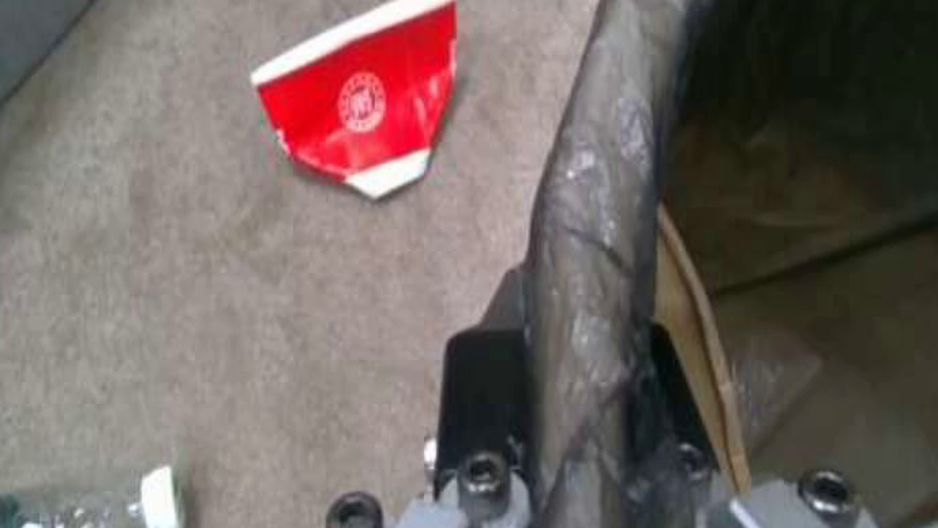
**Could you tell me the width of the crushed red-and-white cup seen at (355,97)? No need to be exact.**
144 millimeters

